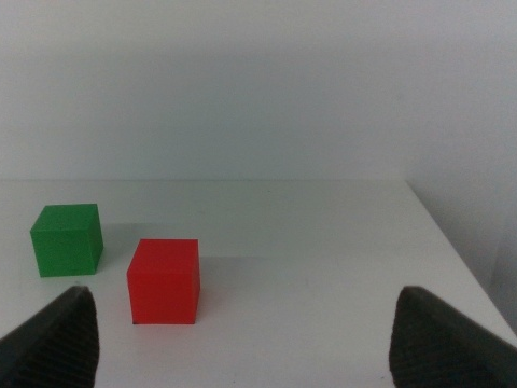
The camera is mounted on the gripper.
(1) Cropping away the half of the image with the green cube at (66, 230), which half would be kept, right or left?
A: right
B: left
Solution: A
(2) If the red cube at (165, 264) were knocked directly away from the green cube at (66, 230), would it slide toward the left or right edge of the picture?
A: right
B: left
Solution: A
